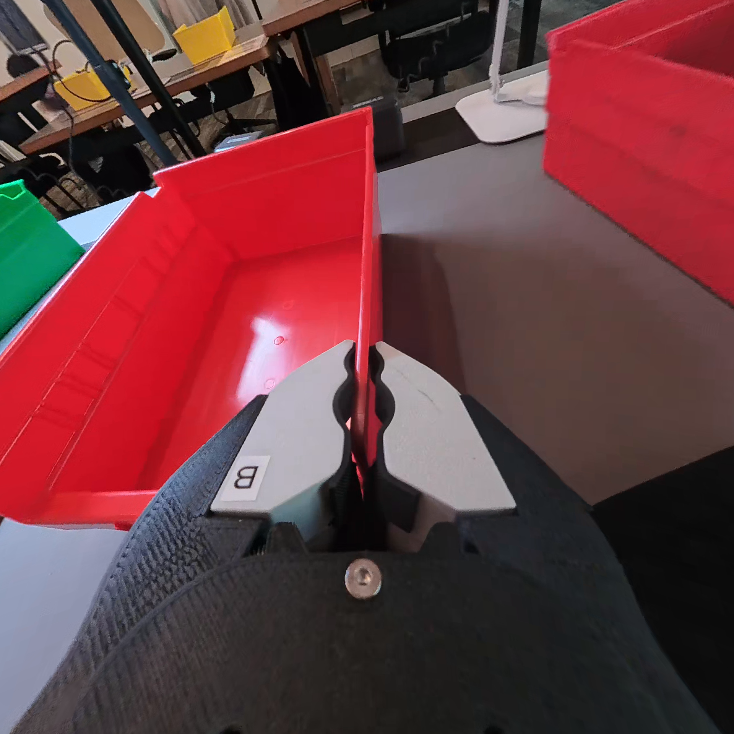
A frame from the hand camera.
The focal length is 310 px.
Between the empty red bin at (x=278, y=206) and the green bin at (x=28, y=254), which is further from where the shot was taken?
green bin
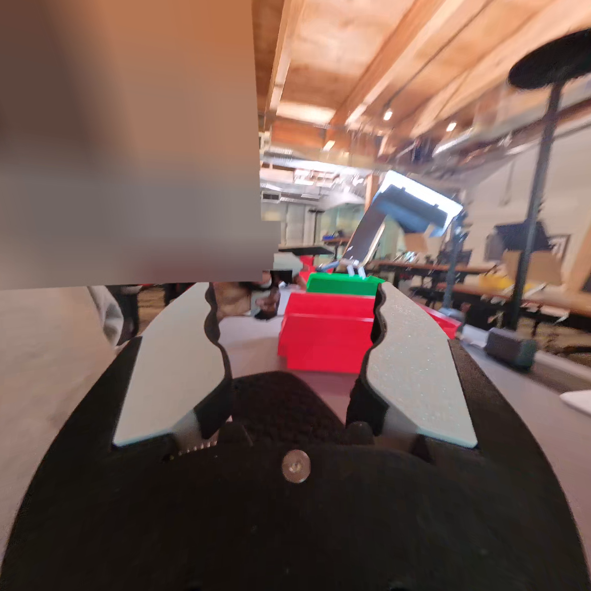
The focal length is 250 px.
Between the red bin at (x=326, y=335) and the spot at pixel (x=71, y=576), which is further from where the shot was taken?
red bin at (x=326, y=335)
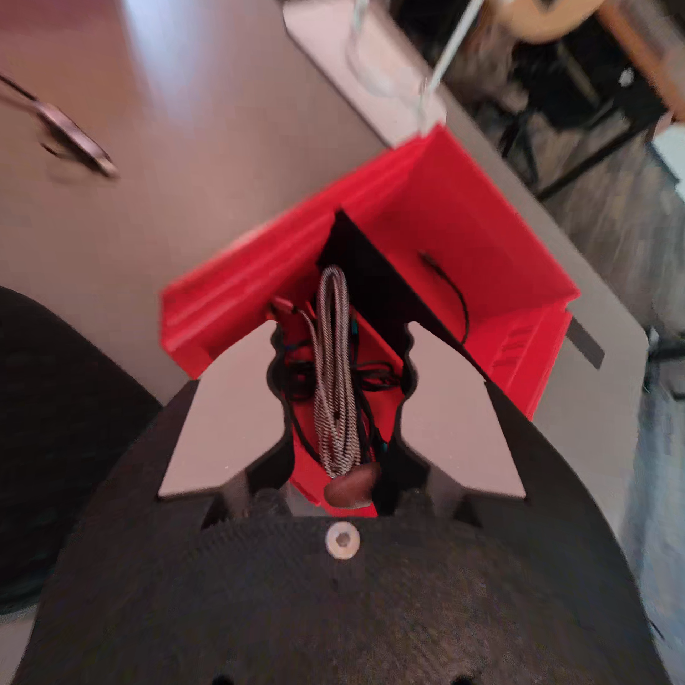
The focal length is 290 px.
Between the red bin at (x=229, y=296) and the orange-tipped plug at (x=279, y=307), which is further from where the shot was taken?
orange-tipped plug
